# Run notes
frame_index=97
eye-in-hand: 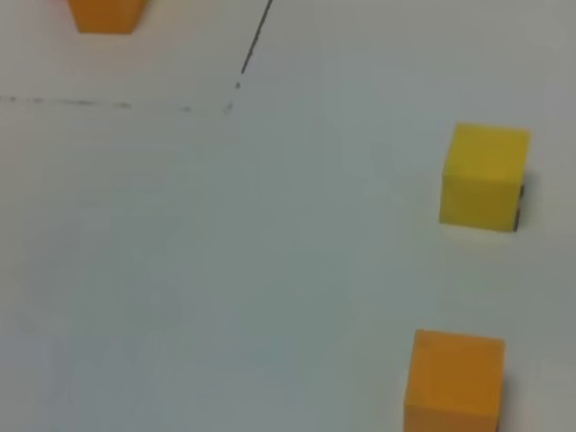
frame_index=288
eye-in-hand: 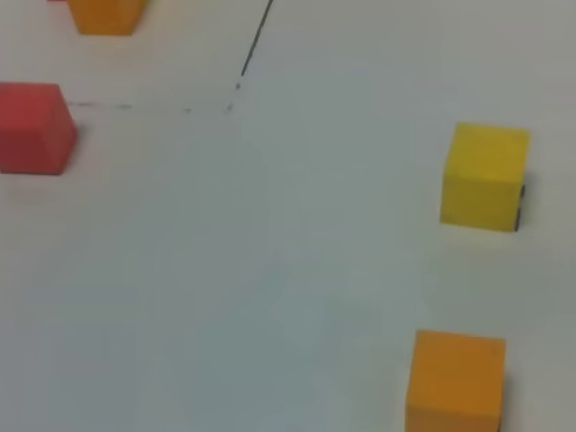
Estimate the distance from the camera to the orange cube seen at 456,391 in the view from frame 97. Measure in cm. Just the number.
34.4
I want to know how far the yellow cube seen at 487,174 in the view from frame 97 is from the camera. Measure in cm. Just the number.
41.9
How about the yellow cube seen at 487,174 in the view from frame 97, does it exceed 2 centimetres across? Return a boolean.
True
